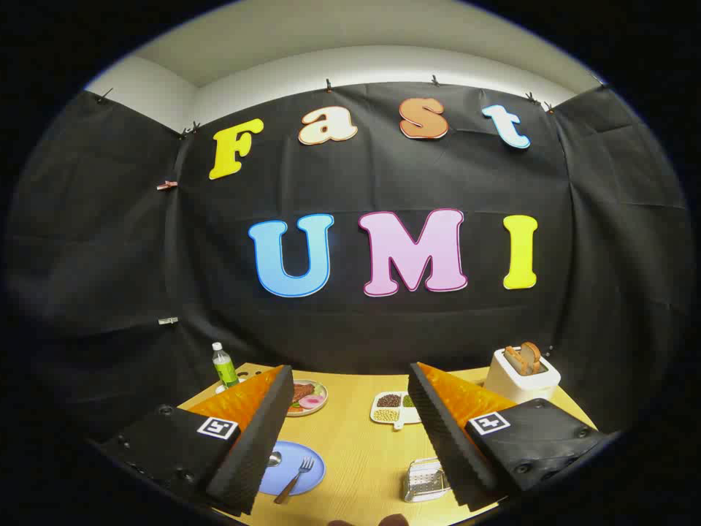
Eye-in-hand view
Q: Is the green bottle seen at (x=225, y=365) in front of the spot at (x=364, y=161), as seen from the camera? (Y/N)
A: Y.
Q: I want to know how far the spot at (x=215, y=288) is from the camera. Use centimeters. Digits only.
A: 89.8
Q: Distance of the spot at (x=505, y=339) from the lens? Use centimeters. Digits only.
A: 70.4
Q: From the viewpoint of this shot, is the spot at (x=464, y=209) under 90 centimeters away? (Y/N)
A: Y.
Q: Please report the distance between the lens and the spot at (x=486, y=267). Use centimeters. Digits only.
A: 71.4
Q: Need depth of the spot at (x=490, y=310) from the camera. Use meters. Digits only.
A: 0.715
